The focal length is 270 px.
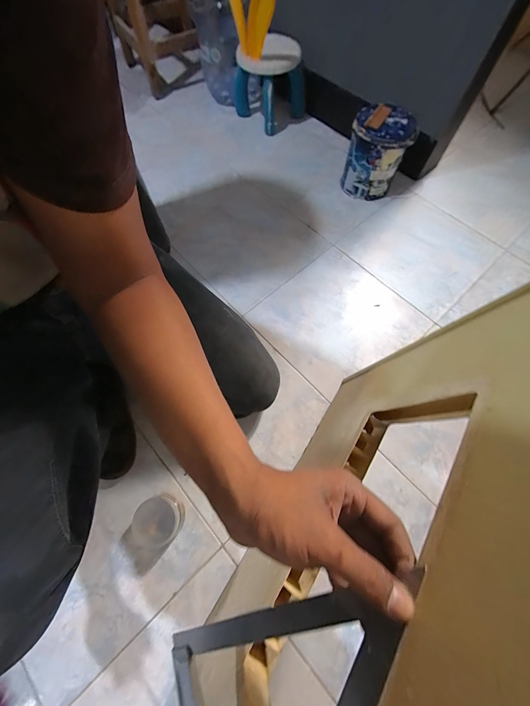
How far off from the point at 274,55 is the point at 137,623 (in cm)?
170.8

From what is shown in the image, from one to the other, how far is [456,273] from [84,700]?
1.338m

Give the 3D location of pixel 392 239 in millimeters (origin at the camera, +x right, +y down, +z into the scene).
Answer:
(428, -379, 901)

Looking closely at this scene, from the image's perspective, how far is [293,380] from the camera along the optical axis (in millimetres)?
718

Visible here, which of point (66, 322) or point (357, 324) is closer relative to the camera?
point (66, 322)

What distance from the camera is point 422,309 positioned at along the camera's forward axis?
2.654ft

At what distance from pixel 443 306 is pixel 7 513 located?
0.996 metres

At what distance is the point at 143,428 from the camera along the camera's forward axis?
66.1 cm

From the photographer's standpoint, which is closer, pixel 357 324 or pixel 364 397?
pixel 364 397

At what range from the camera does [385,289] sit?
2.718ft

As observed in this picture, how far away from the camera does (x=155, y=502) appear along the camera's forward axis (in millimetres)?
549

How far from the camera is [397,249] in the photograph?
889mm

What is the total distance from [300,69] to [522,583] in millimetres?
1591

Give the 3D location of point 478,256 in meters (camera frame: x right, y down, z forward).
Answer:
(0.700, -0.316, 0.881)

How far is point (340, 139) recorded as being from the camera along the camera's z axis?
44.05 inches

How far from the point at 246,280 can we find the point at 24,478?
2.277 ft

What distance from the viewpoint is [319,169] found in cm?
107.1

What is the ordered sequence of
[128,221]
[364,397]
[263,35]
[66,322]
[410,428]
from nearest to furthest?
[128,221], [66,322], [364,397], [410,428], [263,35]

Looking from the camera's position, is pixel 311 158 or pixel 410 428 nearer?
pixel 410 428

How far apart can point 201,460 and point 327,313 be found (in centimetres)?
65.1

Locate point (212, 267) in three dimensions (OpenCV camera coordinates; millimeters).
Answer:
(-171, -276, 871)

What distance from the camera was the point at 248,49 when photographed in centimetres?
92.4

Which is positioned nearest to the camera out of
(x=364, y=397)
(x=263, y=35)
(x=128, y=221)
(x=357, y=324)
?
(x=128, y=221)
